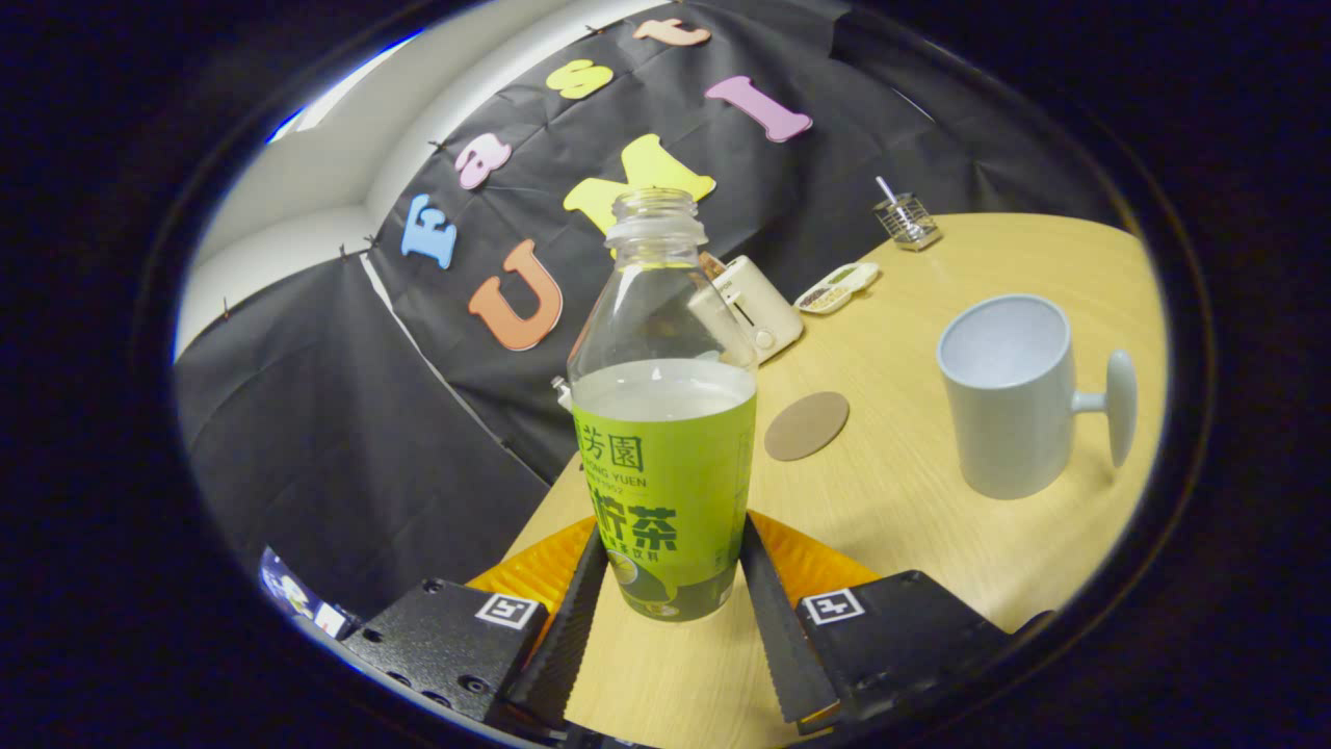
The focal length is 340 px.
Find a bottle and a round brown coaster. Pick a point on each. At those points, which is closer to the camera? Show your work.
Bottle: at (662, 360), depth: about 9.3 cm
Round brown coaster: at (806, 424), depth: about 33.3 cm
Depths: 9.3 < 33.3
Answer: bottle
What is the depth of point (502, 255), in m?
0.812
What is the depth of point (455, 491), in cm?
80.4
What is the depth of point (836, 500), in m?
0.212
